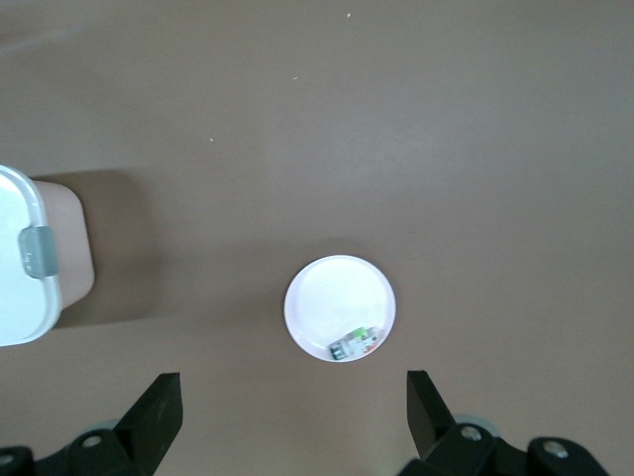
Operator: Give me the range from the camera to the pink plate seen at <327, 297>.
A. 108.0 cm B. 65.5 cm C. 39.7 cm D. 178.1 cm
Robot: B
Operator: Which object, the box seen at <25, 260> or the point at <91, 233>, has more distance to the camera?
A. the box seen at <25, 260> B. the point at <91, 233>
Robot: B
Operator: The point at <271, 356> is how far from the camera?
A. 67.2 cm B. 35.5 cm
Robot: A
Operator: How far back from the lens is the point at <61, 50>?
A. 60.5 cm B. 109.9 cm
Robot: A
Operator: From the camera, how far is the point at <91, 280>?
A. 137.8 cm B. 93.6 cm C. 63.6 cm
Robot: C
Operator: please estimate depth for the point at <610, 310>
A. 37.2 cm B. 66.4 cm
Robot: B
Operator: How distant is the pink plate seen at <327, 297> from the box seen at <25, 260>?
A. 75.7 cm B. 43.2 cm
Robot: B
